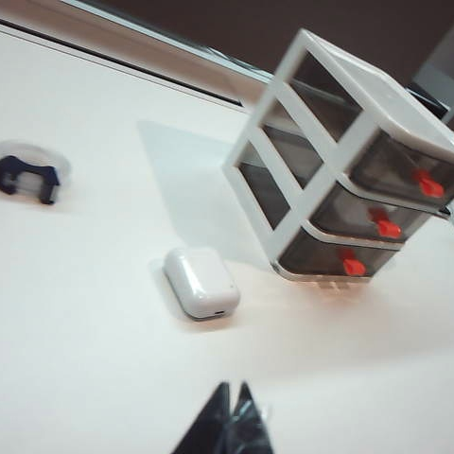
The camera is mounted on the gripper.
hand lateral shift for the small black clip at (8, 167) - left 0.162 metres
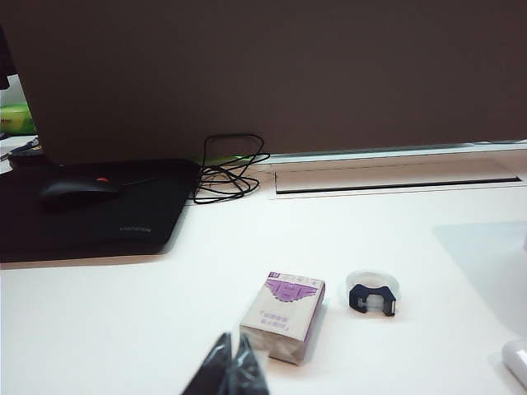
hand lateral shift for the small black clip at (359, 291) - right 0.088 metres
